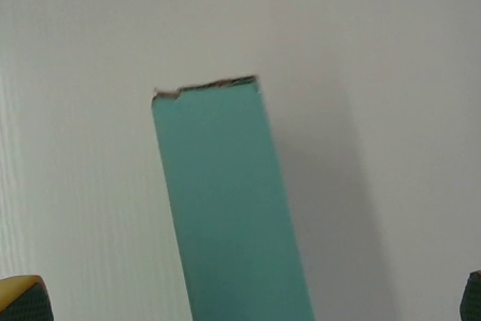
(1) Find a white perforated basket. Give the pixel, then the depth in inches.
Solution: Not in the image.
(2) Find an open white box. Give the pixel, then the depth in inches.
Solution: No open white box in view.
(3) Find the teal paper box. Give the pixel, then the depth in inches.
Solution: (231, 231), 6 inches
